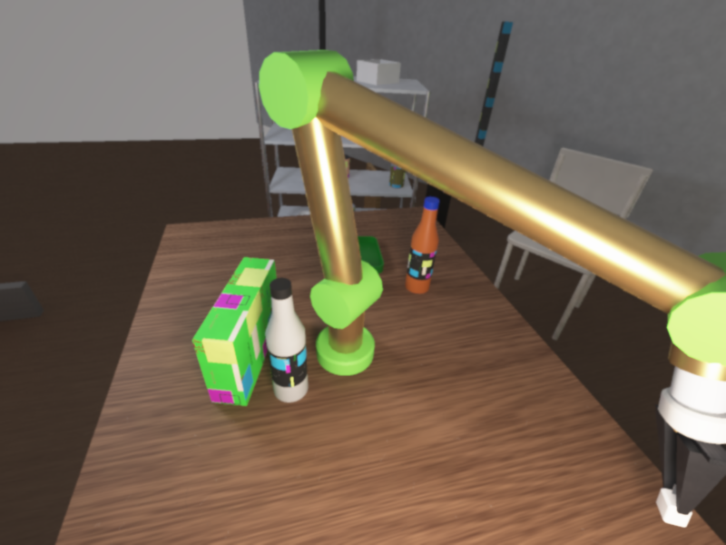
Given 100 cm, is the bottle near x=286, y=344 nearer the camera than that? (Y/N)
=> Y
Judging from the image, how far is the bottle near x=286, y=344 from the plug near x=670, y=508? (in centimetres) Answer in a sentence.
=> The distance of the bottle near x=286, y=344 from the plug near x=670, y=508 is about 51.6 cm.
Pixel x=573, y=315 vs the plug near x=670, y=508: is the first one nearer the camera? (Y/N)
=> N
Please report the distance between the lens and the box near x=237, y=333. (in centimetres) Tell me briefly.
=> The depth at the box near x=237, y=333 is 53.8 cm.
